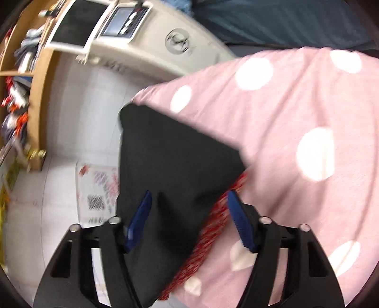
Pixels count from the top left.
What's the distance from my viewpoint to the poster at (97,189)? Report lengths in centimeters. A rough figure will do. 94 centimeters
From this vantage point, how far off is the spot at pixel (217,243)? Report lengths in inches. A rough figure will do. 9 inches
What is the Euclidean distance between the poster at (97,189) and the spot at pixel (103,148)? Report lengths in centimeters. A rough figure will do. 41 centimeters
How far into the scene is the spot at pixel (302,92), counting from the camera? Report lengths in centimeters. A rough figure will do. 16 centimeters
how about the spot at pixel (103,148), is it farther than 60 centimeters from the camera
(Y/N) Y
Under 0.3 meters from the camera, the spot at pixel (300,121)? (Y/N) Y
